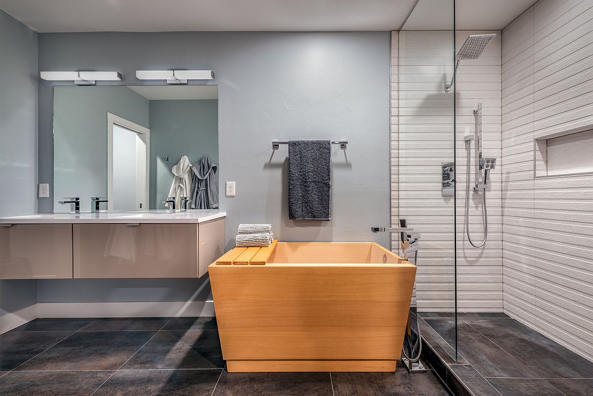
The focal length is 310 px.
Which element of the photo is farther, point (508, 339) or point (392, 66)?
point (392, 66)

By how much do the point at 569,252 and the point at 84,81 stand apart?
3455 mm

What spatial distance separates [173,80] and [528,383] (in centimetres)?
283

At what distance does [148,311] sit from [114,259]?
687mm

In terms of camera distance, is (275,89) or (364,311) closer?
(364,311)

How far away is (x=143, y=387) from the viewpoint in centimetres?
153

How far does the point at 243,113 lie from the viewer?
2412 mm

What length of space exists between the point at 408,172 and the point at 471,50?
0.83 m

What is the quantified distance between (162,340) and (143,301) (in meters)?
0.51

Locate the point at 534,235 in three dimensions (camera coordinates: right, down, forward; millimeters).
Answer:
(1540, 243, 2023)

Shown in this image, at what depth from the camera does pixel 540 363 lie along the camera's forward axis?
1.64m

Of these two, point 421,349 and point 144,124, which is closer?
point 421,349

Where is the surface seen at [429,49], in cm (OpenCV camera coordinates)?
(72, -81, 170)

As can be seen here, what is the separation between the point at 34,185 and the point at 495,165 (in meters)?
3.44

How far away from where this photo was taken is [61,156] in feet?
7.96

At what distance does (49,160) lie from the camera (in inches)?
95.5

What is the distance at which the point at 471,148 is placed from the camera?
77.2 inches

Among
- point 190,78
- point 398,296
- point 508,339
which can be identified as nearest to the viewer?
point 398,296

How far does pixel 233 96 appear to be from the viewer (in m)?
2.41

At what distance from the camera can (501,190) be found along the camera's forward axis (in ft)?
7.42

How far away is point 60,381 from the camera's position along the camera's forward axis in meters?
1.58

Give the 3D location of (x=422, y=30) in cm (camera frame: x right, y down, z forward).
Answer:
(74, -98, 183)

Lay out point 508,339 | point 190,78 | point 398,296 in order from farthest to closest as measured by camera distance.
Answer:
point 190,78
point 508,339
point 398,296
